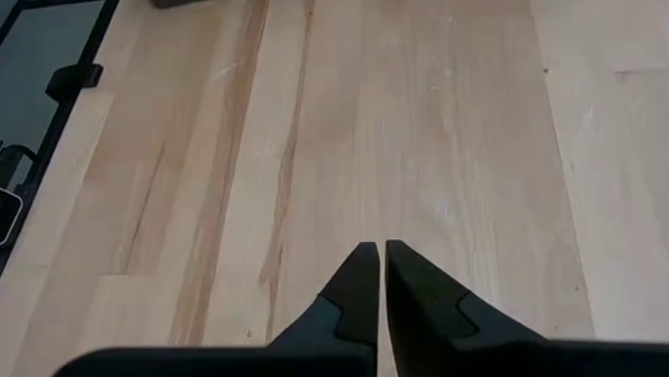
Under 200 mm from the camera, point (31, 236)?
No
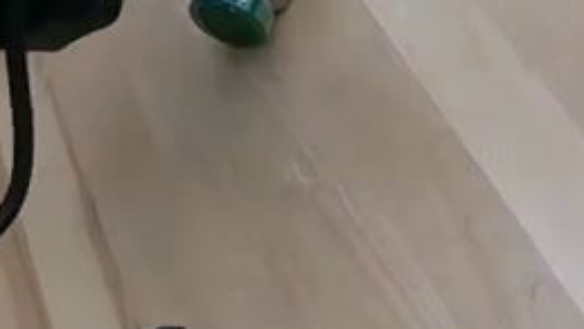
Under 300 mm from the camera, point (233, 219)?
No
